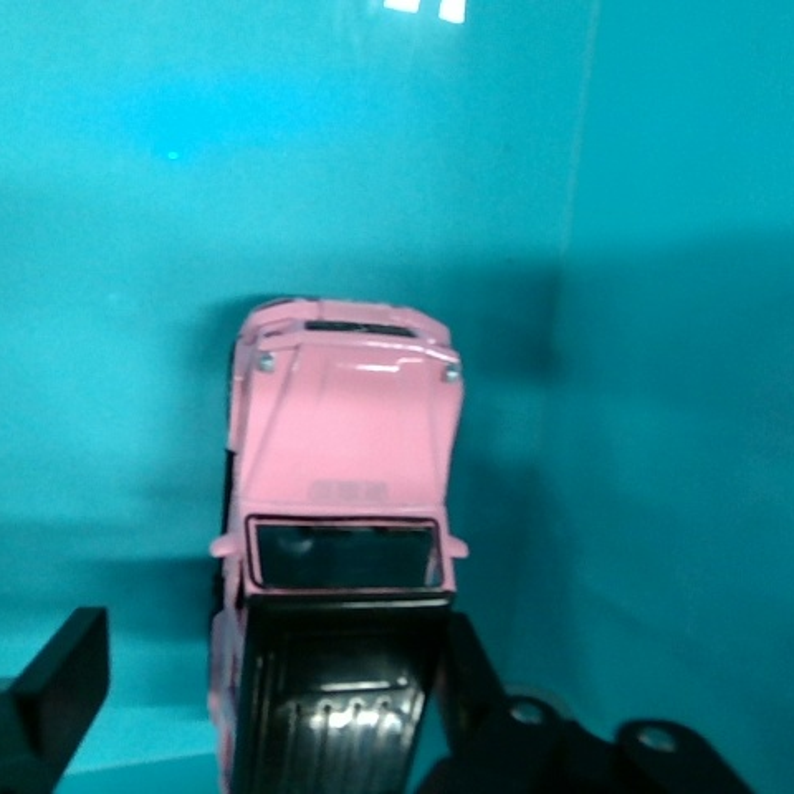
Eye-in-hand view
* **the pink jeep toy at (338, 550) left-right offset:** 15mm to the right
